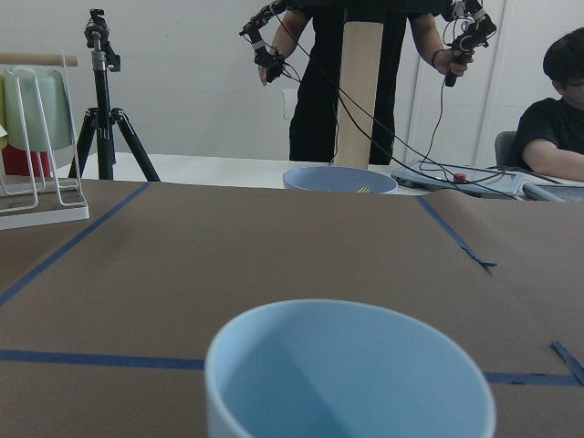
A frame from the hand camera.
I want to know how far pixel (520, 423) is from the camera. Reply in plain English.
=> From the lens, pixel (520, 423) is about 0.229 m away.
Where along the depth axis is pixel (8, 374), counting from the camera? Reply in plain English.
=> The depth at pixel (8, 374) is 0.244 m.
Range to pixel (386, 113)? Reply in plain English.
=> From the viewpoint of this photo, pixel (386, 113) is 1.554 m away.
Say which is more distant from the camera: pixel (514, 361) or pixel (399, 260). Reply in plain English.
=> Depth comparison of pixel (514, 361) and pixel (399, 260): the farther is pixel (399, 260).
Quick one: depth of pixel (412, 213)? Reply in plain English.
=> In camera coordinates, pixel (412, 213) has a depth of 0.554 m.
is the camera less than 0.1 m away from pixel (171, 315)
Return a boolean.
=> false
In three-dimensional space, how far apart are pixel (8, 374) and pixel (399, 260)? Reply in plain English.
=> The segment joining pixel (8, 374) and pixel (399, 260) has a length of 0.323 m.
